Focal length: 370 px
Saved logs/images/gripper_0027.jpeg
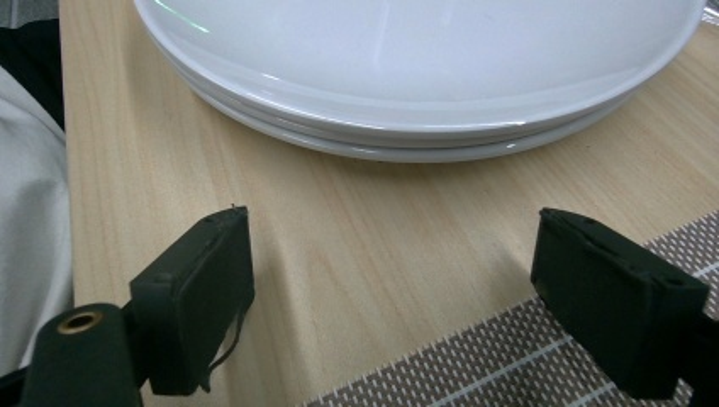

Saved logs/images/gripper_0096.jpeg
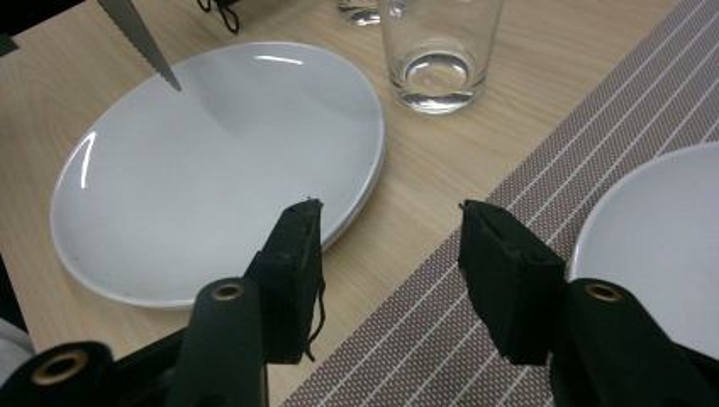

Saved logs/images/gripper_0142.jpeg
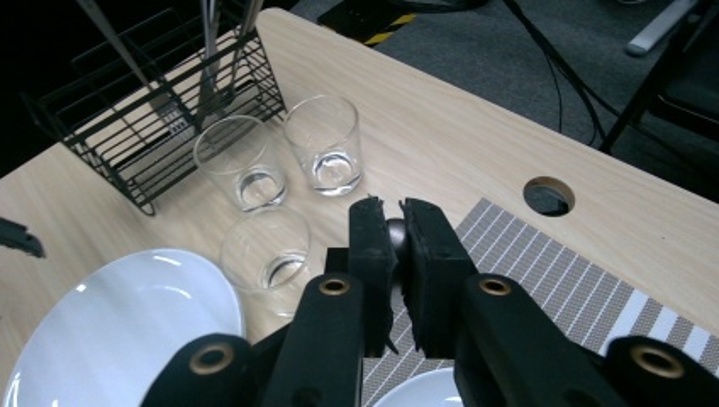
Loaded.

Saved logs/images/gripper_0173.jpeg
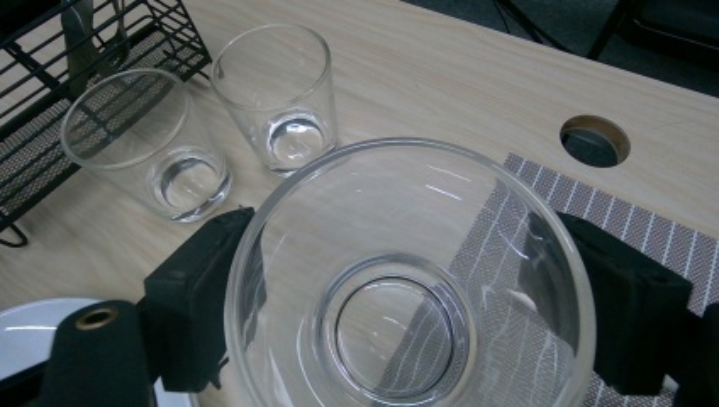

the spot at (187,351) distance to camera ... 6.4 centimeters.
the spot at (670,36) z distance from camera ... 65.5 centimeters.
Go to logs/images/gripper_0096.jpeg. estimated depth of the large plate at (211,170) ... 23.8 centimeters.
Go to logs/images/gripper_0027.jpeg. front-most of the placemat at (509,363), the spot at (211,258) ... The spot at (211,258).
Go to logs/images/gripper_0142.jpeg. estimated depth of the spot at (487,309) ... 6.4 centimeters.
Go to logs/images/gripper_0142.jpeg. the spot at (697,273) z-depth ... 31.8 centimeters.
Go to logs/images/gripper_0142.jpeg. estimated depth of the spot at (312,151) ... 33.6 centimeters.
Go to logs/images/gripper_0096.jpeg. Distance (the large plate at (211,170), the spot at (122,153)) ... 6.6 centimeters.
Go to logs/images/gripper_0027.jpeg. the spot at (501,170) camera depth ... 11.9 centimeters.
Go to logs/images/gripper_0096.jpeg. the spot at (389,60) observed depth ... 23.0 centimeters.
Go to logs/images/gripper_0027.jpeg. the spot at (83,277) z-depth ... 10.2 centimeters.
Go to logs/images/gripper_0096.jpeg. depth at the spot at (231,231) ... 20.9 centimeters.
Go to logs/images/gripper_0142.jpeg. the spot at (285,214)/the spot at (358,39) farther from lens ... The spot at (358,39).
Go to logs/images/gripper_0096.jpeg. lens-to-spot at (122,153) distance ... 24.8 centimeters.
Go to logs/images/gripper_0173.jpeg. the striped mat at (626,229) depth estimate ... 24.4 centimeters.
